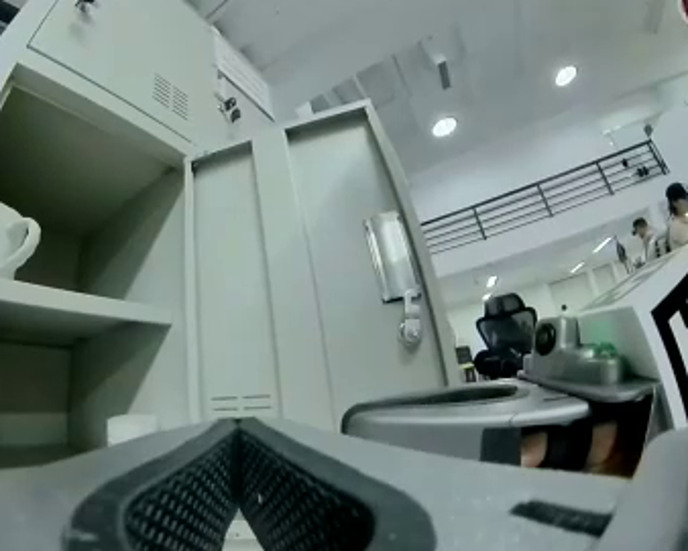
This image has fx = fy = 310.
Query: am i right that the spot at (x=440, y=151) is further from camera than the spot at (x=176, y=82)
A. No
B. Yes
Result: B
Query: What's the camera's distance to the spot at (x=273, y=293)?
A. 31.2 centimeters
B. 53.6 centimeters
Result: A
Query: From this vantage point, how far off is the spot at (x=247, y=222)?
A. 10.5 centimeters
B. 5.8 centimeters
C. 34.4 centimeters
D. 19.0 centimeters
Result: C
Query: please estimate depth for the spot at (x=434, y=55)
A. 114.9 centimeters
B. 406.2 centimeters
C. 216.1 centimeters
Result: B
Query: Now find how far the spot at (x=440, y=151) is from the spot at (x=273, y=293).
A. 300.0 centimeters
B. 650.8 centimeters
Result: B
